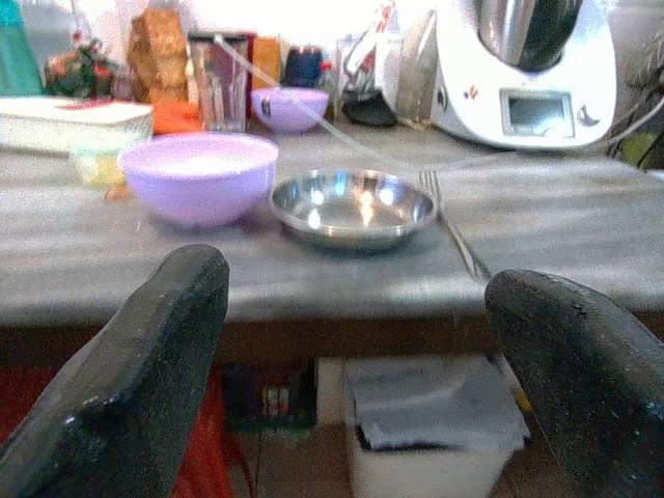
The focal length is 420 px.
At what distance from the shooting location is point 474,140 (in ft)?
2.252

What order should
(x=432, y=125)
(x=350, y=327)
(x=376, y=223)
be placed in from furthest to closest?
1. (x=432, y=125)
2. (x=376, y=223)
3. (x=350, y=327)

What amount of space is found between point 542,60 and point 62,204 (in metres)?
0.719

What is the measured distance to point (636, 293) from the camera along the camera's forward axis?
326 mm

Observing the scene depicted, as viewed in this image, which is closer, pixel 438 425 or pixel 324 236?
pixel 324 236

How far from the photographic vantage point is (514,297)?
0.306ft

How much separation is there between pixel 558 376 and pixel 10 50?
84.0 centimetres

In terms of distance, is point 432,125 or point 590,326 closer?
point 590,326

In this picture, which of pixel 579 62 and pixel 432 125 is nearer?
pixel 579 62

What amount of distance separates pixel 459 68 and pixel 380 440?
2.142ft

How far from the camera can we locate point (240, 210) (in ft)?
1.205

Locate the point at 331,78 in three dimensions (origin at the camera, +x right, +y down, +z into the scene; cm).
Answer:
(-0.8, -33.8, 83.2)

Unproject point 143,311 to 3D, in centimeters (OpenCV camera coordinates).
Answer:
(-3.2, 1.0, 6.9)

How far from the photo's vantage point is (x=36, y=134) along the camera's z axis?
0.557 meters

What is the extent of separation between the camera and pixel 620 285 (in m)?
0.330

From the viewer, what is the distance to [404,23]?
33.17 inches

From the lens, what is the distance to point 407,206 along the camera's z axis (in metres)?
0.425

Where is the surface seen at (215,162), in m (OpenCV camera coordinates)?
(-0.125, -0.090, 0.438)

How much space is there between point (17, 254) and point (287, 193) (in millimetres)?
229

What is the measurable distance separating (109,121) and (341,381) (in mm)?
626

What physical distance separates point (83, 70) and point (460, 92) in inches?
24.53

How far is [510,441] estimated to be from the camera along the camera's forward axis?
0.774 m

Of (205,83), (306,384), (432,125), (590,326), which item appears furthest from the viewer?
(306,384)
